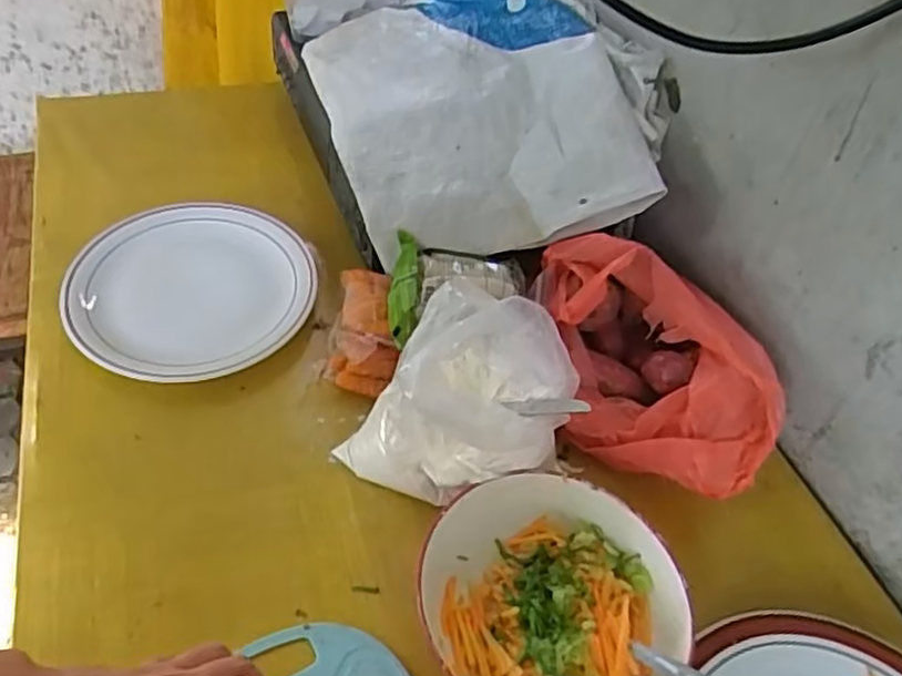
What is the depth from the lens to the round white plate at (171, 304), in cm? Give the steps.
Edges: (59, 293), (318, 293)
True size across the line of sight: about 24.1 cm
Apparent size = 318 - 59 = 259 px
Focal length: about 750 px
Distance from the camera = focal length * true size / apparent size = 750 * 24.1 / 259 = 69.8 cm
